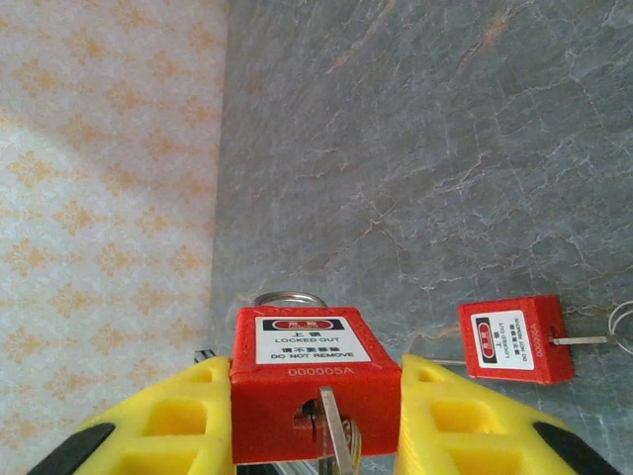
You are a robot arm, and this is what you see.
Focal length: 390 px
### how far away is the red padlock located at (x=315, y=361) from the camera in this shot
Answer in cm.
~8.6 cm

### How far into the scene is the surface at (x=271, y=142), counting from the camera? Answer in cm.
~48.9 cm

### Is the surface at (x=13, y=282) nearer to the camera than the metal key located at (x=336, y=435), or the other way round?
the metal key located at (x=336, y=435)

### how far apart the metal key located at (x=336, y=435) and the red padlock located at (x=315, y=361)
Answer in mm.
~18 mm

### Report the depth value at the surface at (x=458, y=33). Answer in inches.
~9.6 in

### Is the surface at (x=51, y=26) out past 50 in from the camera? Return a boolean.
false

